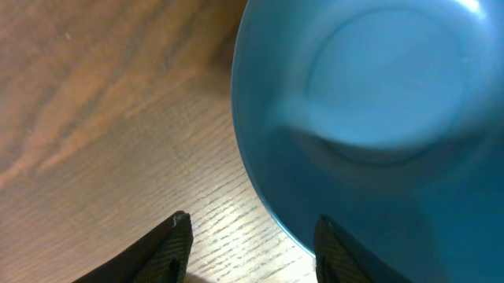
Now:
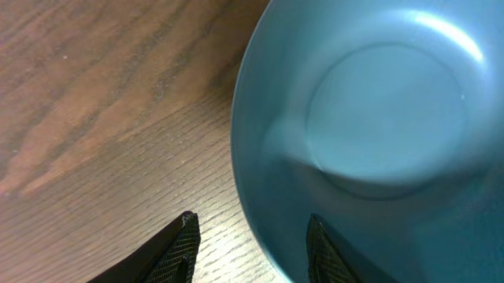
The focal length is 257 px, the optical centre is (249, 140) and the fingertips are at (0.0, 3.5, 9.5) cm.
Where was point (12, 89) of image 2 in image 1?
[21, 70]
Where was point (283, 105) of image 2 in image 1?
[283, 80]
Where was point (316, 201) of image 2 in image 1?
[320, 171]
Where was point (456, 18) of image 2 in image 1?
out of view
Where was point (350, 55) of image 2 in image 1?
[348, 21]
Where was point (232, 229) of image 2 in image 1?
[239, 198]
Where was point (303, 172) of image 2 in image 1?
[304, 139]
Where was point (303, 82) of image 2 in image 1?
[302, 55]
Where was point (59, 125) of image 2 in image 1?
[68, 104]
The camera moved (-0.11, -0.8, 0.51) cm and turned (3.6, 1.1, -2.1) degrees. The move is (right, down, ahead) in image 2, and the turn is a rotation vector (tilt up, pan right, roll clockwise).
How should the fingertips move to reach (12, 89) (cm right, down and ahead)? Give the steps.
In image 1: (21, 70)
Lens distortion: small
With the camera's turn undone = (21, 70) rotated by (-3.6, -1.1, 2.1) degrees = (18, 78)
Disparity in y = 78 - 89 = -11 px
Pixels from centre = 78 - 140 = -62 px
Depth = (focal length * move down - pixels from centre * move ahead) / disparity = (257 * (-0.8) - (-62) * 0.51) / (-11) = (-205.6 - (-31.62)) / (-11) = -173.98 / (-11) = 15.8 cm
Right of the camera ~ -14.8 cm
Down from the camera ~ -3.2 cm
Offset = (right, down, depth) - fingertips = (-14.8, -3.2, 15.8) - (0.0, 3.5, 9.5) = (-14.8, -6.7, 6.3) cm
Between the fingers? no
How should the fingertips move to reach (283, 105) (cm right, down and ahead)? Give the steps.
In image 1: (283, 80)
Lens distortion: small
With the camera's turn undone = (283, 80) rotated by (-3.6, -1.1, 2.1) degrees = (279, 98)
Disparity in y = 98 - 105 = -7 px, too small to triangulate
Depth by eye ~ 12.7 cm
Right of the camera = (x - centre x) * depth / focal length = (283 - 249) * 12.7 / 257 = 1.7 cm
Down from the camera = (y - centre y) * depth / focal length = (105 - 140) * 12.7 / 257 = -1.7 cm
Offset = (right, down, depth) - fingertips = (1.7, -1.7, 12.7) - (0.0, 3.5, 9.5) = (1.7, -5.2, 3.2) cm
Between the fingers? no
